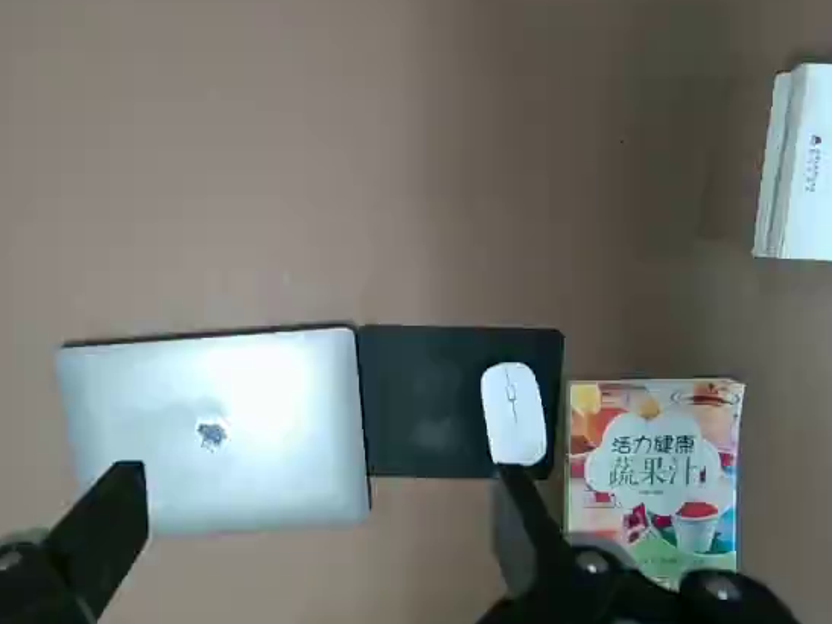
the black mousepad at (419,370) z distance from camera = 60 cm.
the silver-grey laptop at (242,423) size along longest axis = 30 cm.
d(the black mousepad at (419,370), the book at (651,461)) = 26 cm.
